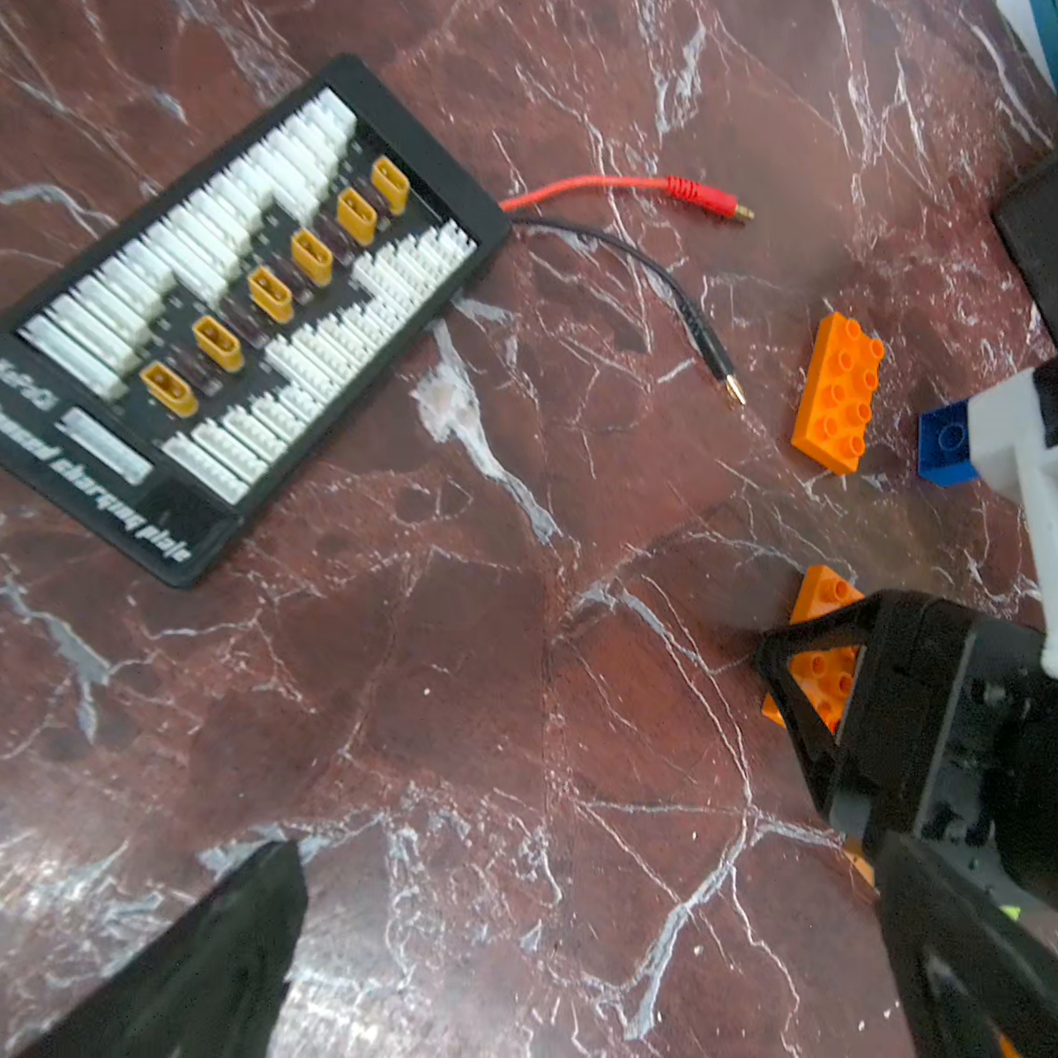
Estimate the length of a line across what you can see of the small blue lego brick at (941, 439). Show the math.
Real span ≈ 3.7 cm
Opposite edges: (937, 408), (949, 484)
Span in pixels = √((949 - 937)² + (484 - 408)²) = 77 px
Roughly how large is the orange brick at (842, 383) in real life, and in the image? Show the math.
Real span ≈ 6.6 cm
Opposite edges: (823, 465), (857, 323)
Span in pixels = √((857 - 823)² + (465 - 323)²) = 146 px
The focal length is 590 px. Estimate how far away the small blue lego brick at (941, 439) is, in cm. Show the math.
Depth = focal length × real span / span in pixels = 590 × 3.7 / 77 = 28.4 cm
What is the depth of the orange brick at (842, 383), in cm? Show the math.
Depth = focal length × real span / span in pixels = 590 × 6.6 / 146 = 26.7 cm
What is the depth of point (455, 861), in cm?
18.1
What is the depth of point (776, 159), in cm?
28.1
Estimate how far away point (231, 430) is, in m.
0.15
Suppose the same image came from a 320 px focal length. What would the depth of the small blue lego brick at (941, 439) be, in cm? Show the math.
Depth = focal length × real span / span in pixels = 320 × 3.7 / 77 = 15.4 cm
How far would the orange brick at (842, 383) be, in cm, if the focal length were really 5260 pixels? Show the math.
Depth = focal length × real span / span in pixels = 5260 × 6.6 / 146 = 237.8 cm
